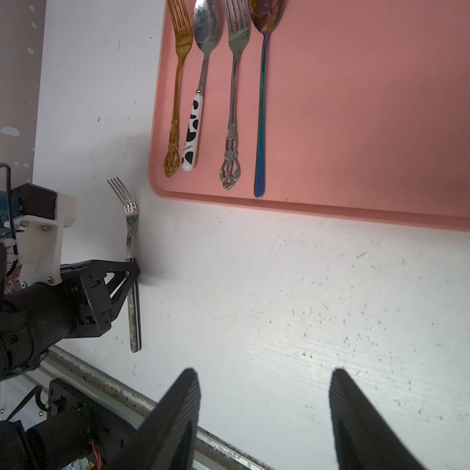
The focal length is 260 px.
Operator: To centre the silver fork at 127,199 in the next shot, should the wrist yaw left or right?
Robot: Left.
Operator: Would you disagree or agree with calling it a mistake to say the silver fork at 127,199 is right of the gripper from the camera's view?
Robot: Agree.
